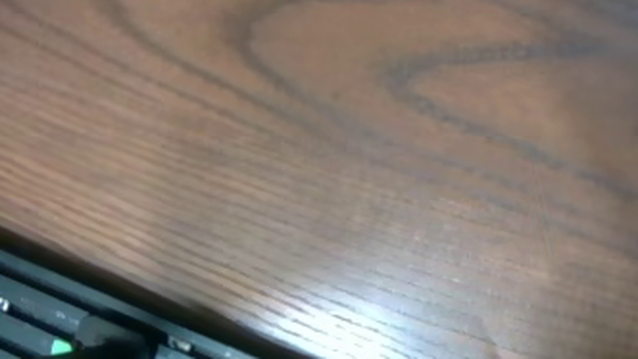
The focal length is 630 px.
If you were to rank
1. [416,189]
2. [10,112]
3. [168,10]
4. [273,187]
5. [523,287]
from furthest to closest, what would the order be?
[10,112]
[168,10]
[273,187]
[416,189]
[523,287]

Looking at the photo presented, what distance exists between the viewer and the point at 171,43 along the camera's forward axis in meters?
0.384

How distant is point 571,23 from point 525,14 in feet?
0.078

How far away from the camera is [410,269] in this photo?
1.051 ft

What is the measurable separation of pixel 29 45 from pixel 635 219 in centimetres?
36.9

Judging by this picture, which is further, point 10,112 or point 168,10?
point 10,112

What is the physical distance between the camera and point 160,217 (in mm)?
372

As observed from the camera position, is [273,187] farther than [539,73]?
Yes

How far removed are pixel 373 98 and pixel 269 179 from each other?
0.237 ft

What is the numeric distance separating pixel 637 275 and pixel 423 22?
0.560 feet

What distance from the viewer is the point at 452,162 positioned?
320mm

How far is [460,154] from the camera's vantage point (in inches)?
12.57

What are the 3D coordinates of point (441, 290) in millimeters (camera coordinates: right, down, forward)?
(63, 57, 313)

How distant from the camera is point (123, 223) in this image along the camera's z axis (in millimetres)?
380

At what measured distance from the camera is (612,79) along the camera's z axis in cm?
29.9

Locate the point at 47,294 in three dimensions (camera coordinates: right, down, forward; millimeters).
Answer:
(-151, 66, 368)

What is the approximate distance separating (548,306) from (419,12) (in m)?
0.168

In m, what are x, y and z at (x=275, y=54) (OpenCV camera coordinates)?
(-0.022, -0.069, 0.361)

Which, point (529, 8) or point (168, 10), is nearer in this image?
point (529, 8)

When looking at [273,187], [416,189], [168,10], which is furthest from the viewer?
[168,10]

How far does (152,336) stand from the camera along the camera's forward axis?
0.343m

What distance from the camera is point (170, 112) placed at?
0.379 m

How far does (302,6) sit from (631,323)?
242 millimetres
